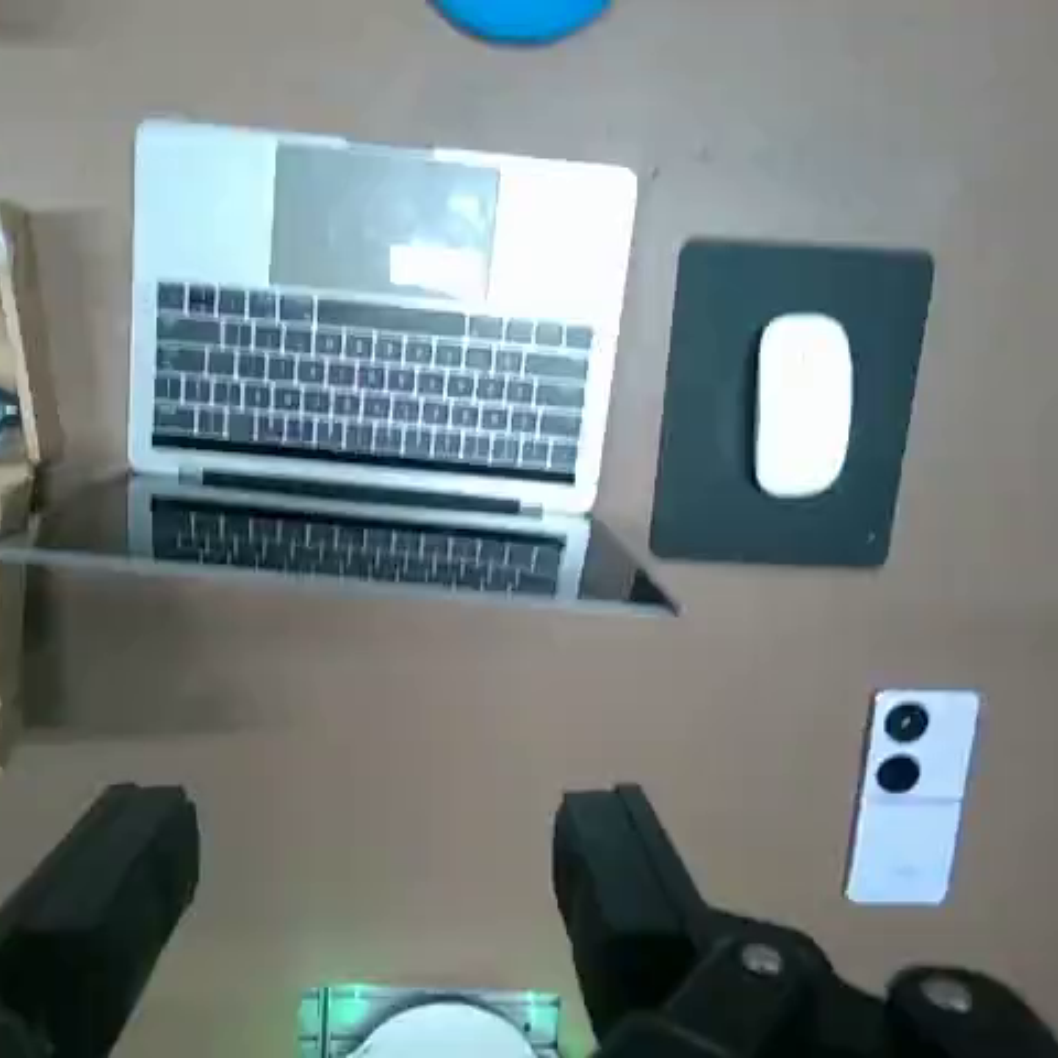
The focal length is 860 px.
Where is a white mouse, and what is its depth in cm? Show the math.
Pixel: (801, 400)
Opposite edges: (803, 314), (803, 497)
Size in the image = 497 − 314 = 183 px
Actual size ≈ 11.5 cm
Depth = focal length × actual size ÷ size in the image = 860 × 11.5 ÷ 183 = 54.0 cm
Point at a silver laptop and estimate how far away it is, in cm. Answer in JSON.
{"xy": [382, 366], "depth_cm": 53.9}
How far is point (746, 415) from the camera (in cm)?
55.3
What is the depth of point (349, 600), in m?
0.576
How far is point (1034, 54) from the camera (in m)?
0.510
